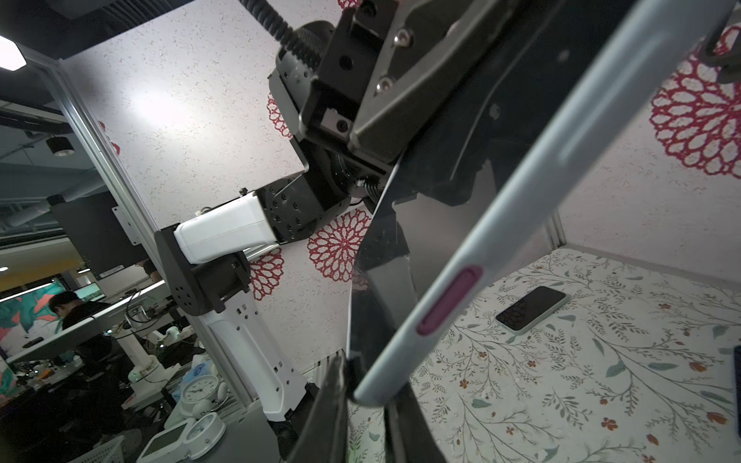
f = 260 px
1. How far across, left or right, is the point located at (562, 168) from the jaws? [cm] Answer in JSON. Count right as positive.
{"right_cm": 3.1}
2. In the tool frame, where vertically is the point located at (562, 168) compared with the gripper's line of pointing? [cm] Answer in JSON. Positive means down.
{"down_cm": -7.7}
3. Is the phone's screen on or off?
Off, it's dark
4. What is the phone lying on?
It is lying on a white surface with a floral and leaf pattern.
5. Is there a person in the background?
Yes, on the left
